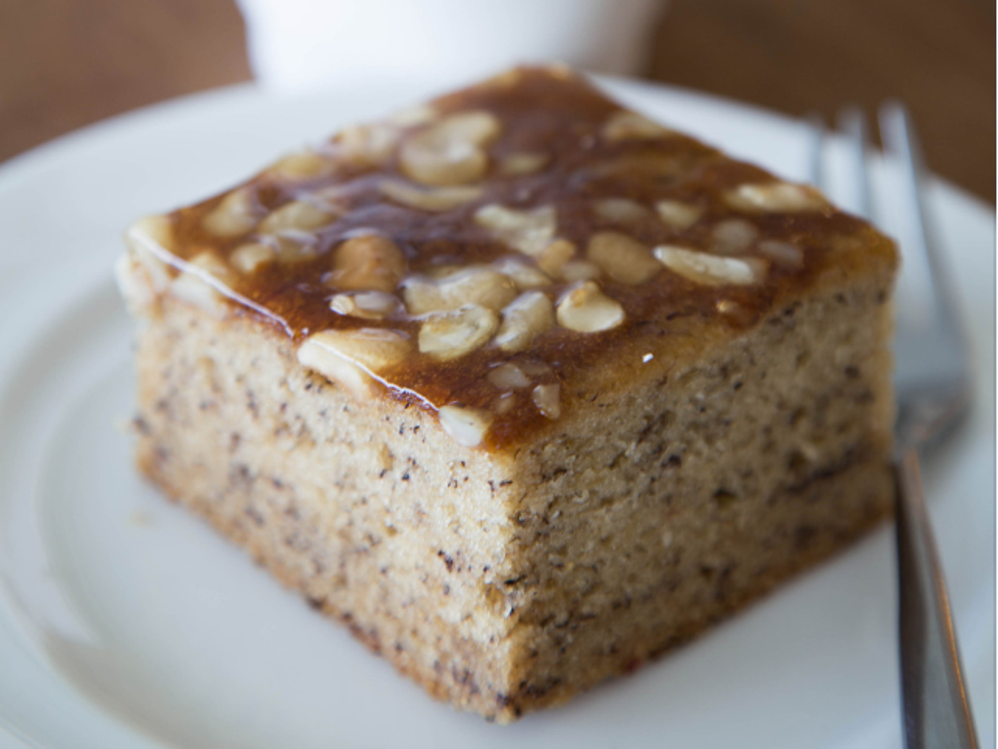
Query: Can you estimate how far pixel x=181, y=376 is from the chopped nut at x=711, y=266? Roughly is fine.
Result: 67 mm
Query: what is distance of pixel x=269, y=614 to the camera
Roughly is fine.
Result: 202 mm
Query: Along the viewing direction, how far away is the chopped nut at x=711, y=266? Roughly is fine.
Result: 189 mm
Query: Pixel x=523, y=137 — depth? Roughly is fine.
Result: 218 mm
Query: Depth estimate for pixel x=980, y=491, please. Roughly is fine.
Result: 215 mm
